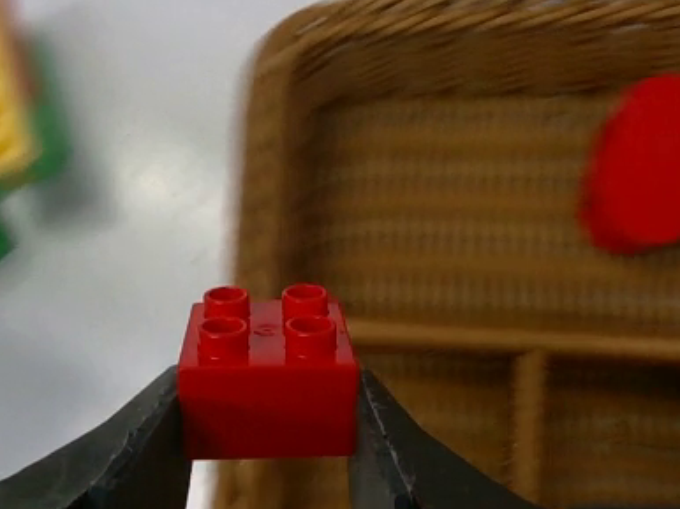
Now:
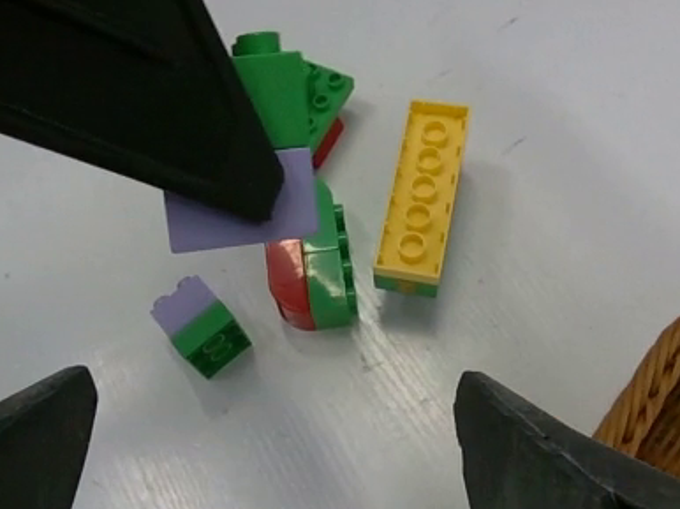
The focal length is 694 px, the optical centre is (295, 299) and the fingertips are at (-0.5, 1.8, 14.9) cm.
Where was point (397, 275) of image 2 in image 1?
out of view
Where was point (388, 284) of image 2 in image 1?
[2, 188]
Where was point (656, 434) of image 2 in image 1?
[321, 182]
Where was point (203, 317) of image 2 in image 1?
out of view
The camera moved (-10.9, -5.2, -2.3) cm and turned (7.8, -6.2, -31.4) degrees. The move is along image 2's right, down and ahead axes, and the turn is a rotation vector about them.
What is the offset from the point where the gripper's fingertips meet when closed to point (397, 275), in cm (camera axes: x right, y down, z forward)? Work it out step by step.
In image 1: out of view, so can't triangulate
Depth ≈ 32.8 cm
Right of the camera = (x - centre x) × depth / focal length = (397 - 295) × 32.8 / 694 = 4.8 cm
Down from the camera = (y - centre y) × depth / focal length = (275 - 299) × 32.8 / 694 = -1.1 cm
From the fingertips = (right, down, depth) - fingertips = (4.8, -1.1, 32.8) - (-0.5, 1.8, 14.9) = (5.3, -2.9, 17.9) cm
Between the fingers? no
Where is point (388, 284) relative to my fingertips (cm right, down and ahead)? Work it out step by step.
In image 1: (2, 188)
Lens distortion: small
With the camera's turn undone = (2, 188) rotated by (-7.8, 6.2, 31.4) degrees = (159, 172)
Parallax in x = 159 - 388 = -229 px
Pixels from centre = 159 - 295 = -136 px
Depth = (focal length × move right - pixels from centre × move ahead) / parallax = (694 × (-10.9) - (-136) × (-2.3)) / (-229) = (-7564.6 - 312.8) / (-229) = -7877.4 / (-229) = 34.4 cm
Right of the camera = (x - centre x) × depth / focal length = (388 - 295) × 34.4 / 694 = 4.6 cm
Down from the camera = (y - centre y) × depth / focal length = (284 - 299) × 34.4 / 694 = -0.7 cm
From the fingertips = (right, down, depth) - fingertips = (4.6, -0.7, 34.4) - (-0.5, 1.8, 14.9) = (5.1, -2.5, 19.5) cm
Between the fingers? no
